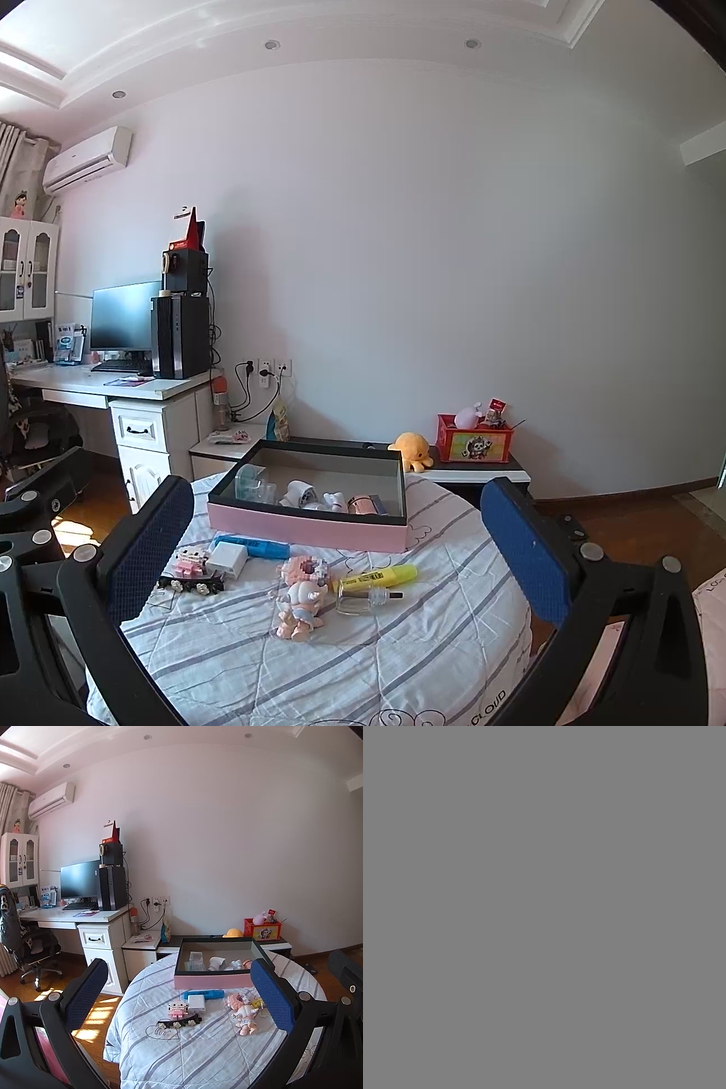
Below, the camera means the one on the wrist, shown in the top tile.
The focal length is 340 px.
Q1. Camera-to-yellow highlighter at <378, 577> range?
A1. 348 mm

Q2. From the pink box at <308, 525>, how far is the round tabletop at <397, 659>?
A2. 224 mm

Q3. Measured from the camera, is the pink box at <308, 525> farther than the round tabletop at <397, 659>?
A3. Yes

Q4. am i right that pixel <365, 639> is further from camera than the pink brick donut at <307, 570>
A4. No

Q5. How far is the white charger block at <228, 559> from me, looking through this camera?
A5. 344 mm

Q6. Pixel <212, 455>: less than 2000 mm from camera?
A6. Yes

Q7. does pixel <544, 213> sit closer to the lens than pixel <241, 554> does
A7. No

